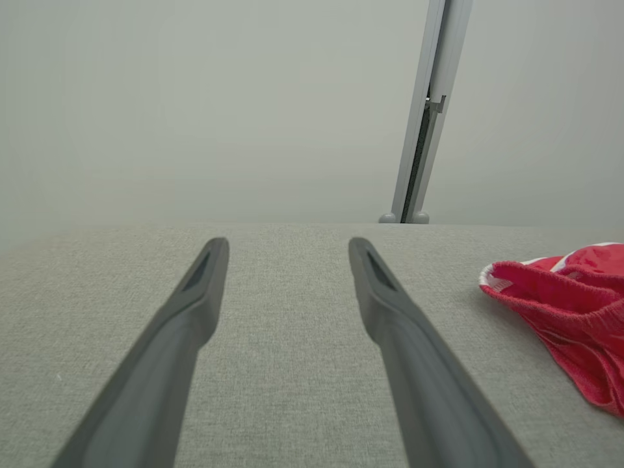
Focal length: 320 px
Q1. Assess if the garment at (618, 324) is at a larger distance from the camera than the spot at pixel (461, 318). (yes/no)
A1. no

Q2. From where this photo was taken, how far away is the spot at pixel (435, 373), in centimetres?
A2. 6.3 centimetres

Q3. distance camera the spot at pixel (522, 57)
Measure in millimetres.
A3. 619 millimetres

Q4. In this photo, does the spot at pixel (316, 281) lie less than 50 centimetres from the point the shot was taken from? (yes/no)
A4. yes

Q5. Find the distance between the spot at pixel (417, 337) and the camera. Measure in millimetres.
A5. 70 millimetres

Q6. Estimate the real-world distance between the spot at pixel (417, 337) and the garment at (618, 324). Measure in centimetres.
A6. 21.9 centimetres

